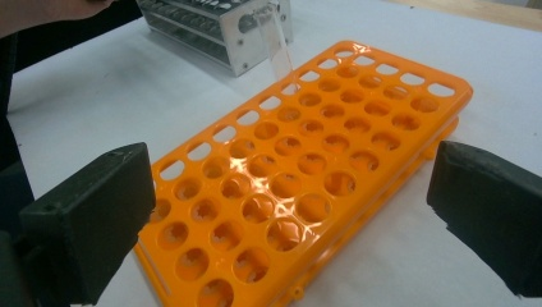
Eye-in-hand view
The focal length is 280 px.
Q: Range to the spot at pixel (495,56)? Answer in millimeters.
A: 288
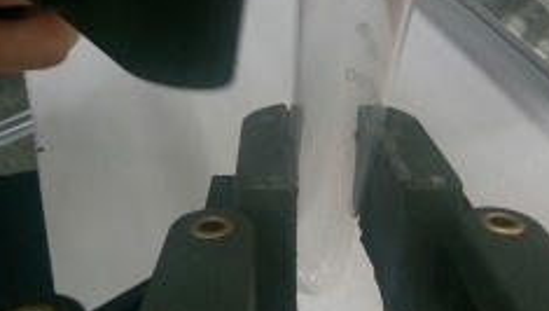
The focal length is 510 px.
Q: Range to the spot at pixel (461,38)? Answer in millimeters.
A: 263
